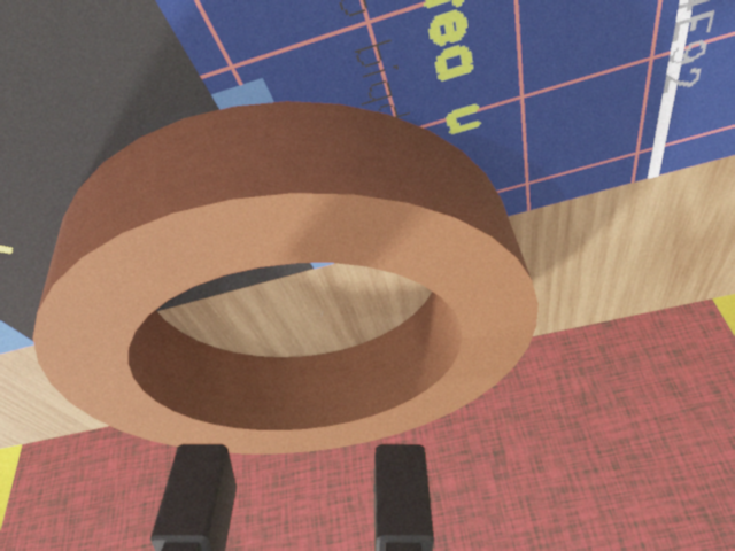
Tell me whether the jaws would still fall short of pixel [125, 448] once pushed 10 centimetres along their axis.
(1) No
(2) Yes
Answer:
2
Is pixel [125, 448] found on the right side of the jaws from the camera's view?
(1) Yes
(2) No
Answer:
2
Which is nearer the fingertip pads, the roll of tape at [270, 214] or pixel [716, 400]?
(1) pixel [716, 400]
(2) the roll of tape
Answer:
2
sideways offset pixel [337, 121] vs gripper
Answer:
right by 0.7 centimetres
